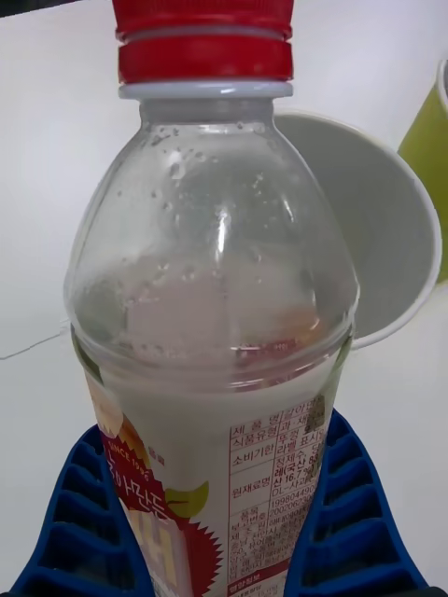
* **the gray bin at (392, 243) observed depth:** 32 centimetres
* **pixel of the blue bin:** no blue bin visible
